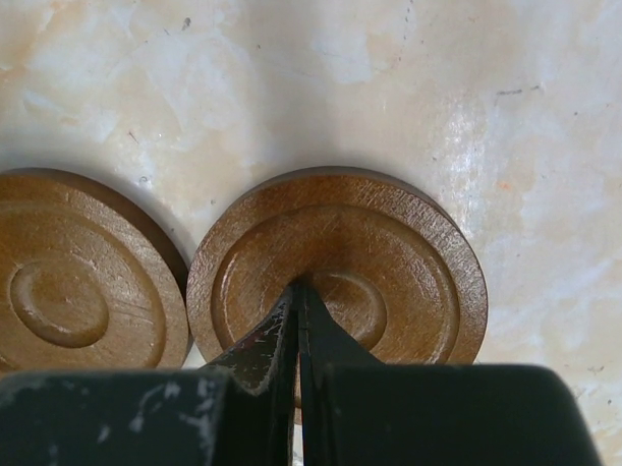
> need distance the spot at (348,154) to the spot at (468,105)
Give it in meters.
0.040 m
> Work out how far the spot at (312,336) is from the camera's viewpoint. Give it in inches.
3.6 in
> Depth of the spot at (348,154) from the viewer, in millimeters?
133 mm
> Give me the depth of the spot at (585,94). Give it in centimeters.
12.0 cm
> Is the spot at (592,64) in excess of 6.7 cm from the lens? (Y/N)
Y
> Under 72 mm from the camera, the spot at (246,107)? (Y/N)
N
